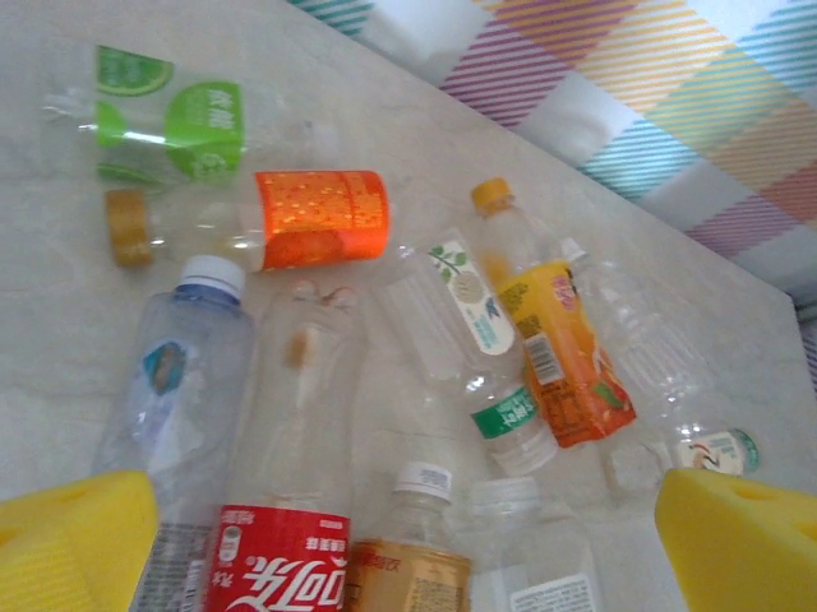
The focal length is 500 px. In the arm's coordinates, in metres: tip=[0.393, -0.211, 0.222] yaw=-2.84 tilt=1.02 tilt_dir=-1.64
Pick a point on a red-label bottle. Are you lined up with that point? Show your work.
Red-label bottle: at (275, 562)
Where the gripper would land if it went straight down: (219, 529)
Offset right in the picture ≈ 0.020 m
Offset up in the picture ≈ -0.013 m
Picture right, in the arm's axes = (cos(yaw), sin(yaw)) = (cos(-2.84), sin(-2.84)) = (-0.955, -0.297)
Picture up, in the arm's axes = (-sin(yaw), cos(yaw)) = (0.297, -0.955)
Move = offset right × picture right + offset up × picture up = 0.020 × (-0.955, -0.297) + (-0.013) × (0.297, -0.955) = (-0.023, 0.006) m
Goal = tip + move = (0.393, -0.211) + (-0.023, 0.006) = (0.370, -0.205) m
Length of the move = √((-0.023)² + 0.006²) = 0.024 m
Lined up (within 0.02 m)? 0.024 ≥ 0.02, so no
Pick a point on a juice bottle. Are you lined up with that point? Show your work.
Juice bottle: at (563, 351)
Where the gripper would land if it went straight down: (219, 529)
Offset right in the picture ≈ 0.206 m
Offset up in the picture ≈ 0.114 m
Picture right, in the arm's axes = (cos(yaw), sin(yaw)) = (cos(-2.84), sin(-2.84)) = (-0.955, -0.297)
Picture up, in the arm's axes = (-sin(yaw), cos(yaw)) = (0.297, -0.955)
Move = offset right × picture right + offset up × picture up = 0.206 × (-0.955, -0.297) + 0.114 × (0.297, -0.955) = (-0.163, -0.170) m
Goal = tip + move = (0.393, -0.211) + (-0.163, -0.170) = (0.230, -0.381) m
Length of the move = √((-0.163)² + (-0.170)²) = 0.236 m
Lined up (within 0.02 m)? 0.236 ≥ 0.02, so no
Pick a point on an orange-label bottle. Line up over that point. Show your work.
Orange-label bottle: at (318, 217)
Where the gripper would land if it went straight down: (219, 529)
Offset right in the picture ≈ 0.025 m
Offset up in the picture ≈ 0.159 m
Picture right, in the arm's axes = (cos(yaw), sin(yaw)) = (cos(-2.84), sin(-2.84)) = (-0.955, -0.297)
Picture up, in the arm's axes = (-sin(yaw), cos(yaw)) = (0.297, -0.955)
Move = offset right × picture right + offset up × picture up = 0.025 × (-0.955, -0.297) + 0.159 × (0.297, -0.955) = (0.023, -0.159) m
Goal = tip + move = (0.393, -0.211) + (0.023, -0.159) = (0.416, -0.370) m
Length of the move = √(0.023² + (-0.159)²) = 0.161 m
Lined up already (within 0.02 m)? 0.161 ≥ 0.02, so no
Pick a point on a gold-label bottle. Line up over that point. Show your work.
Gold-label bottle: at (409, 562)
Where the gripper would land if it went straight down: (219, 529)
Offset right in the picture ≈ 0.084 m
Offset up in the picture ≈ -0.013 m
Picture right, in the arm's axes = (cos(yaw), sin(yaw)) = (cos(-2.84), sin(-2.84)) = (-0.955, -0.297)
Picture up, in the arm's axes = (-sin(yaw), cos(yaw)) = (0.297, -0.955)
Move = offset right × picture right + offset up × picture up = 0.084 × (-0.955, -0.297) + (-0.013) × (0.297, -0.955) = (-0.084, -0.013) m
Goal = tip + move = (0.393, -0.211) + (-0.084, -0.013) = (0.309, -0.224) m
Length of the move = √((-0.084)² + (-0.013)²) = 0.085 m
Lined up already (within 0.02 m)? 0.085 ≥ 0.02, so no
